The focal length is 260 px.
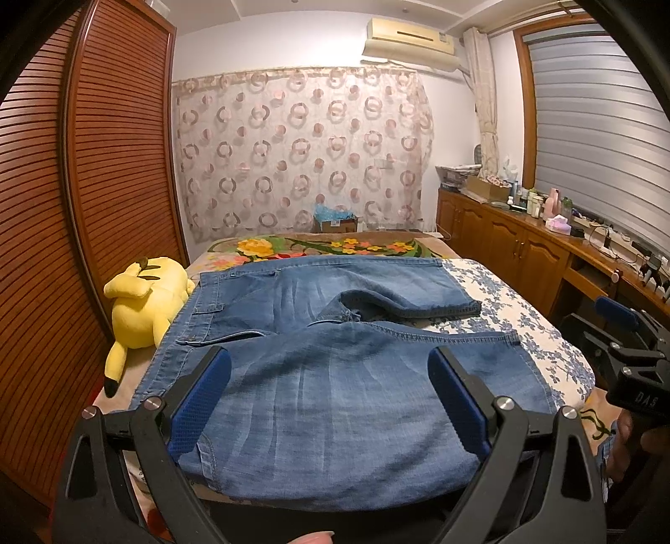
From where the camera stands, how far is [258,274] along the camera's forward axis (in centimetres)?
52.5

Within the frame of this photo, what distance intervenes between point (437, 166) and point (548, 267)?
1380mm

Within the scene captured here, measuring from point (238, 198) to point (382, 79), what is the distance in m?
1.593

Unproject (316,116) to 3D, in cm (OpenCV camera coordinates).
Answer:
(-9.1, -130.3, 175.2)

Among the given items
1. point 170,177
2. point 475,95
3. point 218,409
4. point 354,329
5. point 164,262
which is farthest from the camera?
point 475,95

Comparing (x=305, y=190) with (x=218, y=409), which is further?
(x=305, y=190)

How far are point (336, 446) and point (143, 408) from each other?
0.614ft

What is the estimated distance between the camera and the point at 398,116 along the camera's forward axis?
5.870ft

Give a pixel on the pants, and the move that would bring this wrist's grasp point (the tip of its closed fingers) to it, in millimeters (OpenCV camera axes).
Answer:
(335,402), offset (8, 90, 115)

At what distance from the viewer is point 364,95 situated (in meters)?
1.691

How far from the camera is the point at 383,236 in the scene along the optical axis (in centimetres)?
156.2

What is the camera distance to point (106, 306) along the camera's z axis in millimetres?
601

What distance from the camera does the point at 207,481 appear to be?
155 millimetres

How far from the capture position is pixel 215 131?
1.698 m

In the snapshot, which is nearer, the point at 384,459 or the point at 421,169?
the point at 384,459

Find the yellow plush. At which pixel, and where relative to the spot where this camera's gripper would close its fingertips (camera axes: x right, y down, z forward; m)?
[143,306], offset (-0.475, 0.029, 0.409)

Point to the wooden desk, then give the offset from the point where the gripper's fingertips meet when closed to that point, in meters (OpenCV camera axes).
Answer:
[545, 239], offset (1.190, -0.265, 0.898)

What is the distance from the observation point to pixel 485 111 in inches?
59.89

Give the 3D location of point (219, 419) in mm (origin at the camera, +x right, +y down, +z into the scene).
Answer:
(-111, 143, 221)

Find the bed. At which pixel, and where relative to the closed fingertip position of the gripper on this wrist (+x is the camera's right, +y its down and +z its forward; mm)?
(540,335), offset (372, 60, 199)

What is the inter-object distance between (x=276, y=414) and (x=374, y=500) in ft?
0.424
